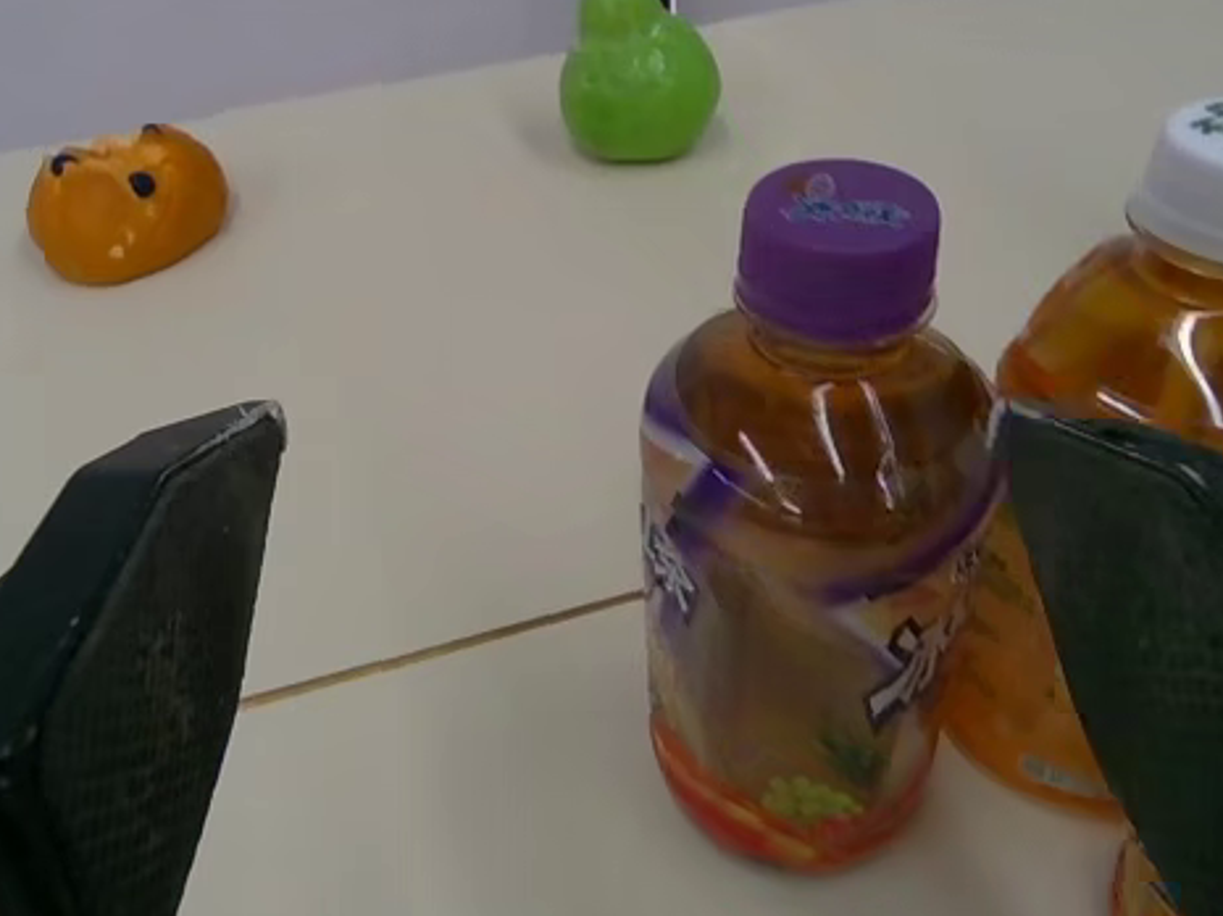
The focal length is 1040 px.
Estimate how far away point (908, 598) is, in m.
0.17
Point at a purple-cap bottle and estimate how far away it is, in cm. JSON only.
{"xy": [840, 230], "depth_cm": 15.1}
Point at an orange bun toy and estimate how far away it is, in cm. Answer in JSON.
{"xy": [119, 203], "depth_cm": 42.5}
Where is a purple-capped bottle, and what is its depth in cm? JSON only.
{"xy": [821, 480], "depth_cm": 16.1}
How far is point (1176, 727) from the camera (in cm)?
7.4
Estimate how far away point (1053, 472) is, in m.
0.09
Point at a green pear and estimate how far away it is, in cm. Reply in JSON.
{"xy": [640, 77], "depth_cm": 45.8}
